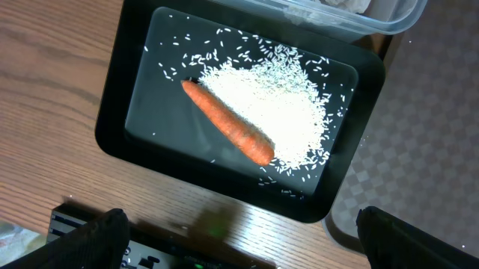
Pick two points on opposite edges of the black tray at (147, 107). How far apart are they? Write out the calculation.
Actual size ≈ 27.9 cm
Edge pixels: (111, 58), (356, 144)
Size in the image = √((356 - 111)² + (144 - 58)²) = 260 px
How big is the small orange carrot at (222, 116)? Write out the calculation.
Actual size ≈ 13.5 cm
Edge pixels: (183, 81), (270, 160)
Size in the image = √((270 - 183)² + (160 - 81)²) = 118 px
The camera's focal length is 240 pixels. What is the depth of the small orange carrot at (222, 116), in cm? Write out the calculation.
Distance = focal length × actual size / size in the image = 240 × 13.5 / 118 = 27.5 cm
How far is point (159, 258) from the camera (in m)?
0.299
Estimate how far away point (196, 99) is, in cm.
27.8
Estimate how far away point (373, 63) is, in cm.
24.4
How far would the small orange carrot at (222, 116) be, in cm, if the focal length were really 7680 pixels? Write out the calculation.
Distance = focal length × actual size / size in the image = 7680 × 13.5 / 118 = 878.6 cm
